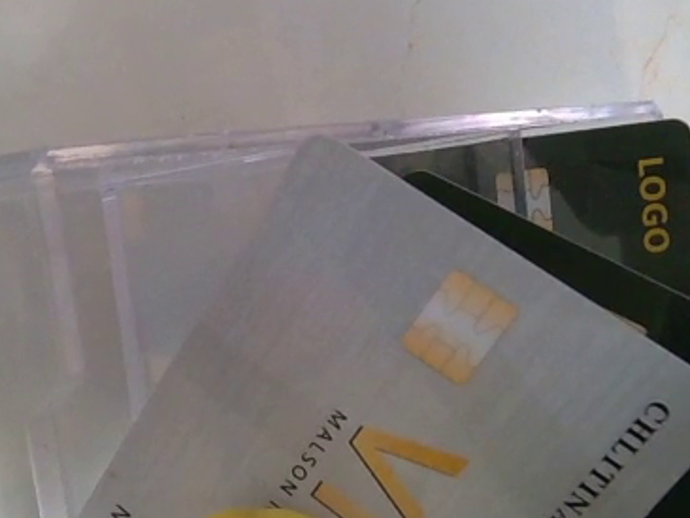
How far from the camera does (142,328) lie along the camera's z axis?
127 mm

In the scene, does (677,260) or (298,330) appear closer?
(298,330)

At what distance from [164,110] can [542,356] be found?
0.082m

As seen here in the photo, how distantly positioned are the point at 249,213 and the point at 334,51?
0.044m

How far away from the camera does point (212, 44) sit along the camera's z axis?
0.458 ft

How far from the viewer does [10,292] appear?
0.110 meters

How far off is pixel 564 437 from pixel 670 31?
0.819ft

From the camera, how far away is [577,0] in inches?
9.49

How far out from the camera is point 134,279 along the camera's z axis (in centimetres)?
12.6

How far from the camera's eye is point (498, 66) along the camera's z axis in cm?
20.9

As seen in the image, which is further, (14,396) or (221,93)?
(221,93)

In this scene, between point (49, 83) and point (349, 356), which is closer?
point (349, 356)

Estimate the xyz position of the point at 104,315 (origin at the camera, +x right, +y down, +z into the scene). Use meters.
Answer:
(-0.041, 0.010, 0.122)

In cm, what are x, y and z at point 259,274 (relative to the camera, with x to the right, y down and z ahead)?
(-1.0, 0.2, 8.6)

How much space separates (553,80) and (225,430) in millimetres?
176

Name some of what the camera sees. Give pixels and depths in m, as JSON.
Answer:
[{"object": "silver-grey plastic credit card", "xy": [394, 370], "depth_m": 0.084}]

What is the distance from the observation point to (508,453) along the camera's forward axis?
0.273 feet

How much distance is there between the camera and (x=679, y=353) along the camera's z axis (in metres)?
0.084
